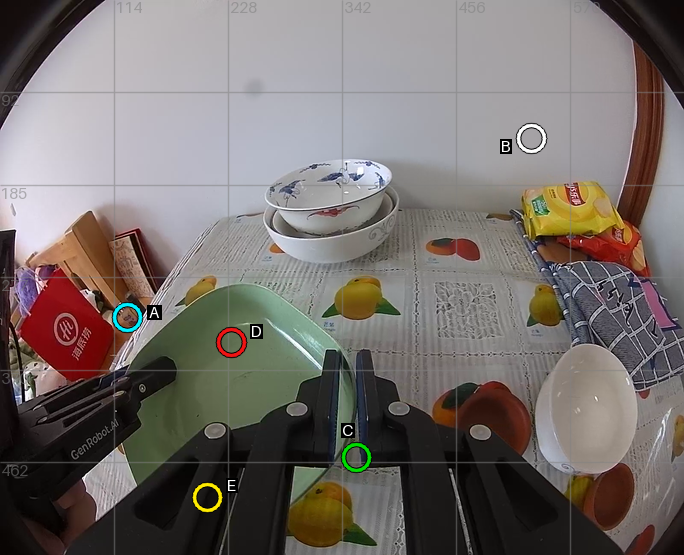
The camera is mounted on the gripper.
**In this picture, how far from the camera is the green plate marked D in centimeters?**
16.9 centimetres.

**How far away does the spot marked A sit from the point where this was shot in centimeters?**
54.9 centimetres.

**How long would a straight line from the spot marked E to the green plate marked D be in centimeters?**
13.8 centimetres.

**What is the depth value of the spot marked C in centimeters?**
19.6 centimetres.

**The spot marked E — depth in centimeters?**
4.0 centimetres.

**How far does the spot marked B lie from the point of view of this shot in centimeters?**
33.1 centimetres.

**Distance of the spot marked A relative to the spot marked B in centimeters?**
104.5 centimetres.

